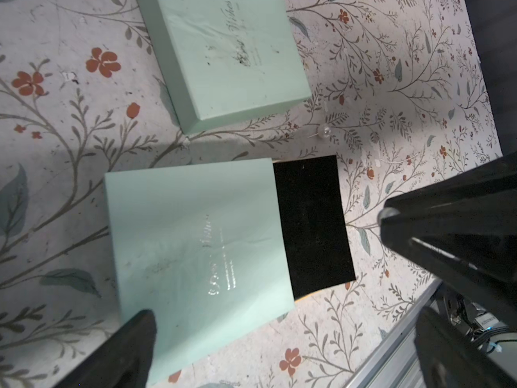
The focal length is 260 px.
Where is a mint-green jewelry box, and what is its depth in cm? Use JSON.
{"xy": [212, 4], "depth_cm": 16.1}
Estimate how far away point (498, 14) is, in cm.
52.6
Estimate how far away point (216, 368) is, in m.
0.17
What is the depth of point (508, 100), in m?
0.54
